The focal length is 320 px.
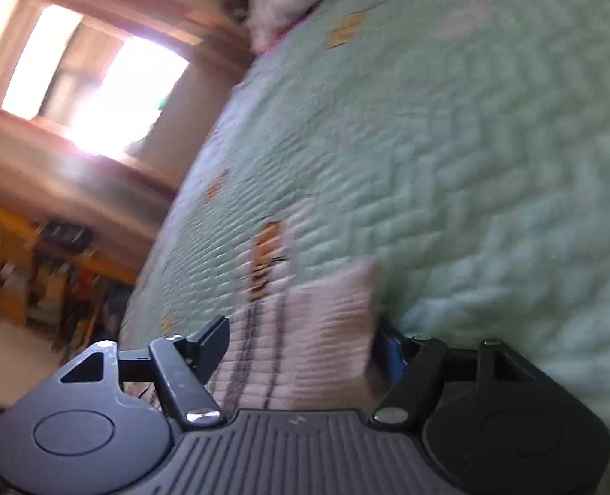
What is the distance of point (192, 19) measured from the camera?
1.702 m

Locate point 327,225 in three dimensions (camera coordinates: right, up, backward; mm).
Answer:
(14, 14, -197)

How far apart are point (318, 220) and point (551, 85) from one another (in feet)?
0.523

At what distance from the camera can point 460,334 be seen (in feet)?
0.313

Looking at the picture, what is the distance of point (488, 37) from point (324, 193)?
14.9cm

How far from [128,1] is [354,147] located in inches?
96.10

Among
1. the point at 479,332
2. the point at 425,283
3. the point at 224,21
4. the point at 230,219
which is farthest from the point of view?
the point at 224,21

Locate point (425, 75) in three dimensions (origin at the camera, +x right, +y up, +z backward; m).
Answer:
(0.075, 0.107, -0.168)

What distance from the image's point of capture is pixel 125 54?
7.097ft

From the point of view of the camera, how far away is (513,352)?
2.83 inches

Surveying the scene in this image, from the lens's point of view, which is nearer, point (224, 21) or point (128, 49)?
point (224, 21)

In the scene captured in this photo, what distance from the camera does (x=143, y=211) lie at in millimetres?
2175

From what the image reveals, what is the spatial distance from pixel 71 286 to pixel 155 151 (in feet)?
4.117

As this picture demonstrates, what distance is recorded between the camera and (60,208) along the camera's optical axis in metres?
1.937

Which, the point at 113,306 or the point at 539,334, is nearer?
the point at 539,334

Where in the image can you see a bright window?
[97, 82]

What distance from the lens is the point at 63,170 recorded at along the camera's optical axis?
6.169ft

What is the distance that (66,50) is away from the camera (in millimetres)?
1956
